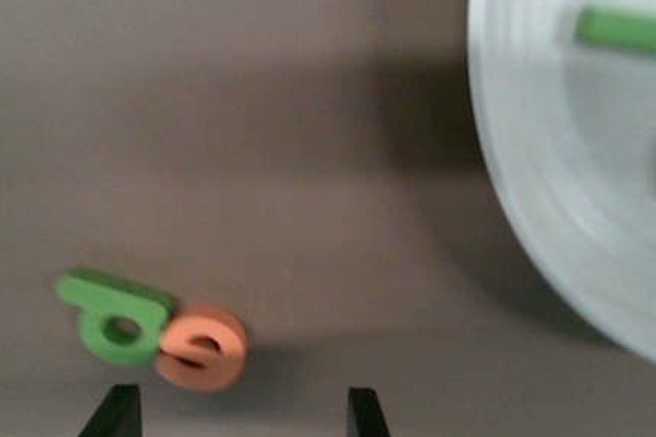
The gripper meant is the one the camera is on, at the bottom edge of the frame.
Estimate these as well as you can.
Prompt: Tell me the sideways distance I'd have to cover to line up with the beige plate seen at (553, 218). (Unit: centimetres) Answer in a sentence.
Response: I need to move sideways to line up with the beige plate seen at (553, 218), and the move is 7.8 centimetres to the right.

